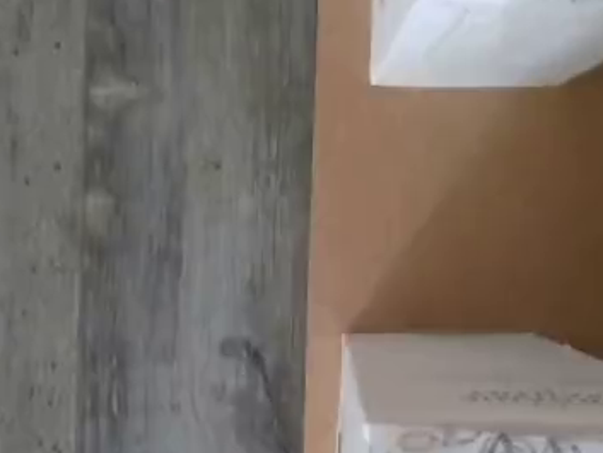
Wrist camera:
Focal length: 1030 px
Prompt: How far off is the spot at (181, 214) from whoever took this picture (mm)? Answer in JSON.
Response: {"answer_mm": 419}

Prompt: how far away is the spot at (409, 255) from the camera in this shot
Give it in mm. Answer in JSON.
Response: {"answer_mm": 349}

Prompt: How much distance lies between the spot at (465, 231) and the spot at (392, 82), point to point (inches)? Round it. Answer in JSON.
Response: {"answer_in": 2}

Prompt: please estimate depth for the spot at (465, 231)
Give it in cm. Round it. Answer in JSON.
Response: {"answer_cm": 35}

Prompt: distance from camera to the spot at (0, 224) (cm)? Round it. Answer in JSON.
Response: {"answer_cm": 42}

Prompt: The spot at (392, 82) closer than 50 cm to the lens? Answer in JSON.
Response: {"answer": true}

